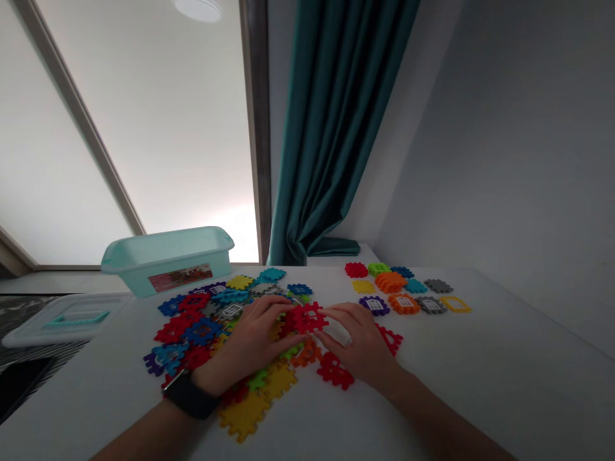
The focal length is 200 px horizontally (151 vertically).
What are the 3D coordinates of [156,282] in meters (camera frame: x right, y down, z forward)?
(-0.324, 0.147, 0.428)

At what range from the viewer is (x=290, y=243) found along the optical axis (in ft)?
3.785

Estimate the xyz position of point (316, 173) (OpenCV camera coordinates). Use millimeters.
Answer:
(39, -333, 870)

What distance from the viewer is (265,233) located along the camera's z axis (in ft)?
4.024

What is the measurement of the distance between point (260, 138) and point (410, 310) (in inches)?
39.39

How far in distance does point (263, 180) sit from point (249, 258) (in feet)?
2.707

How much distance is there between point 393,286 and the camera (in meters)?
0.479

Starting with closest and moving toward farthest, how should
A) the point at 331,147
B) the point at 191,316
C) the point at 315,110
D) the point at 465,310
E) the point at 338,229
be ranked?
the point at 191,316, the point at 465,310, the point at 315,110, the point at 331,147, the point at 338,229

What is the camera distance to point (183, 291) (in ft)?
1.482

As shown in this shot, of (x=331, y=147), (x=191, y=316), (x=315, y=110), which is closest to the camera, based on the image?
(x=191, y=316)

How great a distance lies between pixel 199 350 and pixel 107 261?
285 mm

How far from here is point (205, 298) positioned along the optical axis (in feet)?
1.396

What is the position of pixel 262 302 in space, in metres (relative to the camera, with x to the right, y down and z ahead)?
(-0.069, 0.149, 0.310)

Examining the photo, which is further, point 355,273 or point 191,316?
point 355,273

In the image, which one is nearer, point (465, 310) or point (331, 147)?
point (465, 310)

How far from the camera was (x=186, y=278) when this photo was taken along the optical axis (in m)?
0.460

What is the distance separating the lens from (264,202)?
109.4cm

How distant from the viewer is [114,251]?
0.422 m

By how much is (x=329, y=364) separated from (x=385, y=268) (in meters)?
0.337

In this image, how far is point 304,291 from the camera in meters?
0.465

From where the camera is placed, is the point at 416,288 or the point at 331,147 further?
the point at 331,147

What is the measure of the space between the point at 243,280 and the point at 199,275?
104mm

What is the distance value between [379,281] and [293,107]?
80.4cm
